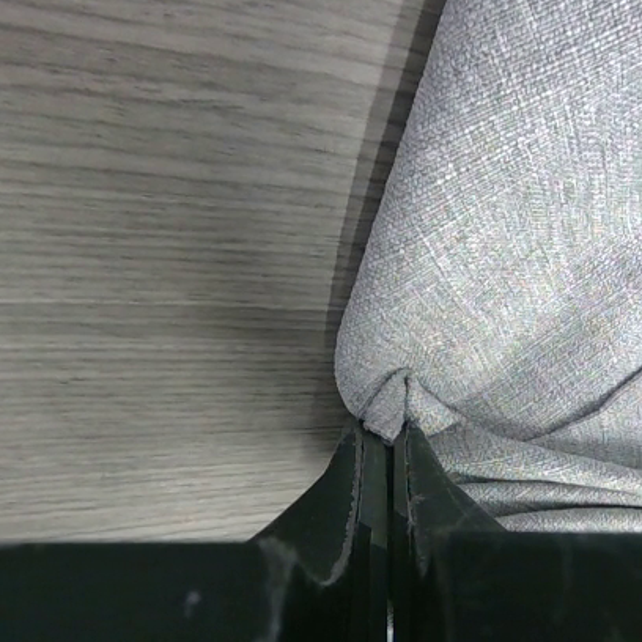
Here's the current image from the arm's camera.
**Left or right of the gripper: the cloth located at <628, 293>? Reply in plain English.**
Right, as far as I can tell.

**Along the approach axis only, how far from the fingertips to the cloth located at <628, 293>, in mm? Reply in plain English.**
I'd say 26mm.

